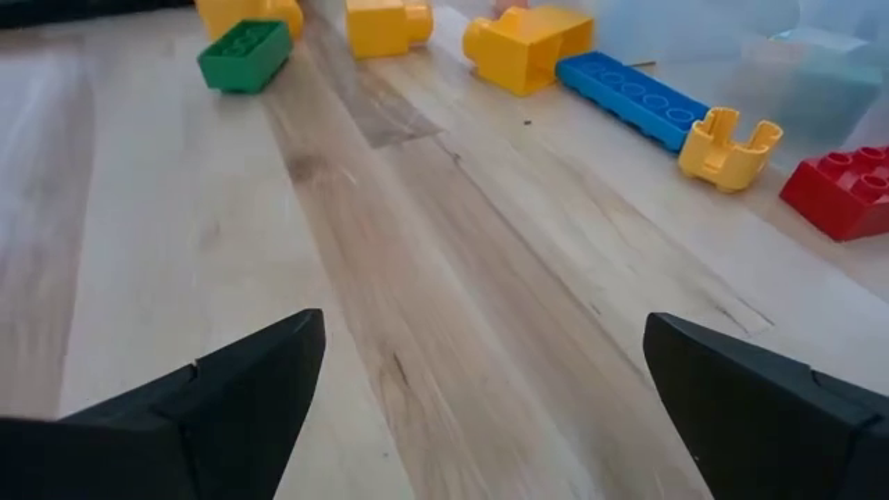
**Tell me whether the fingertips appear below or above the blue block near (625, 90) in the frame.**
Below.

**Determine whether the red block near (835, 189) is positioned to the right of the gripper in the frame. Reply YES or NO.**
YES.

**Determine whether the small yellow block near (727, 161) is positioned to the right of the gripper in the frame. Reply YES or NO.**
YES.

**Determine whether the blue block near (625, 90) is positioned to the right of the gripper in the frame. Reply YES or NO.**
YES.

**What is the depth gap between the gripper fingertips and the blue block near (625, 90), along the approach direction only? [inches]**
6.6

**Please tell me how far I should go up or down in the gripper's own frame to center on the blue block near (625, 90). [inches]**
2.0 up

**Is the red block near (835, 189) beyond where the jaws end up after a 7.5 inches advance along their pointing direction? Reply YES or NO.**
NO.

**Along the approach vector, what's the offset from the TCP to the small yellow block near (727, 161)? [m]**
0.102

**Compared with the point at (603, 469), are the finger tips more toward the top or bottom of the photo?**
Top.

